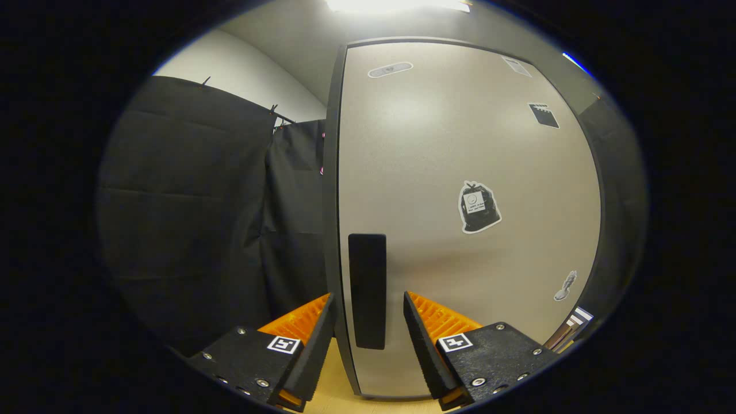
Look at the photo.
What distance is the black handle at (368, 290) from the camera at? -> 15.2 cm
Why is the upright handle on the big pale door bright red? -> The handle on the pale door is actually black, not red.
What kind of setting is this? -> An indoor room with dark curtains
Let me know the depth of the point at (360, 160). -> 17.2 cm
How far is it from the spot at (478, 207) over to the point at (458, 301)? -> 10.4 cm
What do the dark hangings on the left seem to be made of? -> They seem to be made of black fabric.
